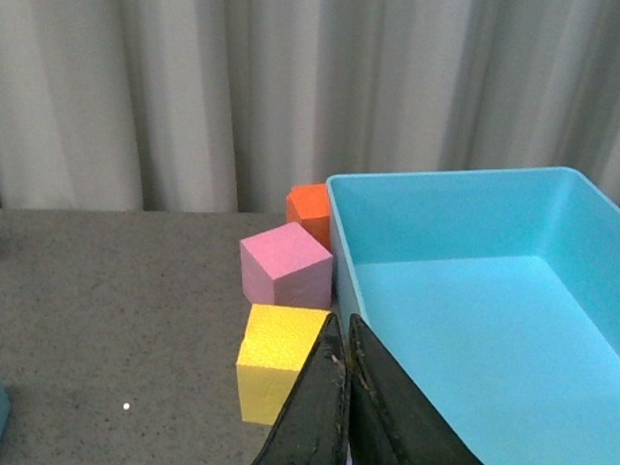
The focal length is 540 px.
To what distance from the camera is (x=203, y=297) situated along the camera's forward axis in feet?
1.651

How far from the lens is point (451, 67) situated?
1.796 ft

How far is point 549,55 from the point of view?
545 mm

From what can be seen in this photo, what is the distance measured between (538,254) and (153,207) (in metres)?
0.445

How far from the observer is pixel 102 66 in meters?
0.530

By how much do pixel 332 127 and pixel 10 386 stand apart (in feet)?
1.317

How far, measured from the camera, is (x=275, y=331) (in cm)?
37.9

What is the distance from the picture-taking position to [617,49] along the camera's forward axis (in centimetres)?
56.8

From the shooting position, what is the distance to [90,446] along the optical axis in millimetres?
372

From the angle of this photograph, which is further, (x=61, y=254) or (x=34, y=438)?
(x=61, y=254)

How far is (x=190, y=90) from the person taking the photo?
1.784 feet

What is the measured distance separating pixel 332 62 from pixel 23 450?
439mm

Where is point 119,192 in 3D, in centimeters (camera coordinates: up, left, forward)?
(4.6, 22.3, 61.5)

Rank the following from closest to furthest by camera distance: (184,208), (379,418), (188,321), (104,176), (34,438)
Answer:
(379,418) < (34,438) < (188,321) < (104,176) < (184,208)

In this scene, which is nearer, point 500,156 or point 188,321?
point 188,321

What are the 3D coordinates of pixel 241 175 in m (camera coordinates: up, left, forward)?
(0.070, 0.084, 0.649)

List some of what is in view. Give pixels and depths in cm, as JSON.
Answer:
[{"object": "turquoise bin", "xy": [581, 203], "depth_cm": 50.2}]

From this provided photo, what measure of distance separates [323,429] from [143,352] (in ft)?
1.329
